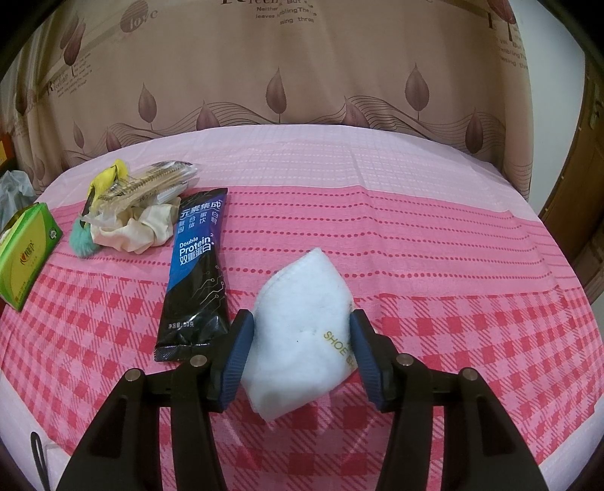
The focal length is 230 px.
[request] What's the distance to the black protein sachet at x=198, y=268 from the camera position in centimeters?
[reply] 14.6
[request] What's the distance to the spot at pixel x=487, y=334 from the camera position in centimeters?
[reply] 12.9
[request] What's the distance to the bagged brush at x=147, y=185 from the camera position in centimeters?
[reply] 16.2
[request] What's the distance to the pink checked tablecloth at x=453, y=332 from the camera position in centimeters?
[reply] 13.3
